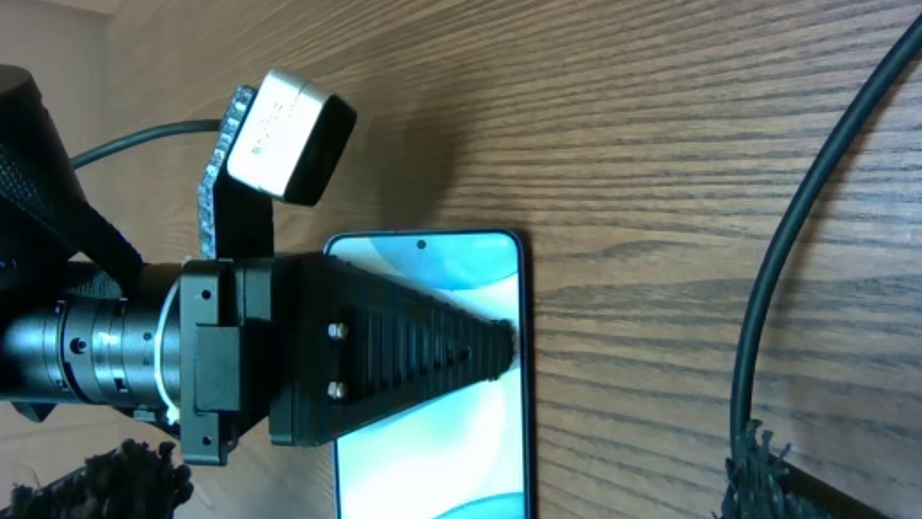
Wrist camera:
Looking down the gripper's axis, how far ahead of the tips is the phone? That'd be 4.0 inches.
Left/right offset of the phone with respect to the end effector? Should be 0.3 inches left.
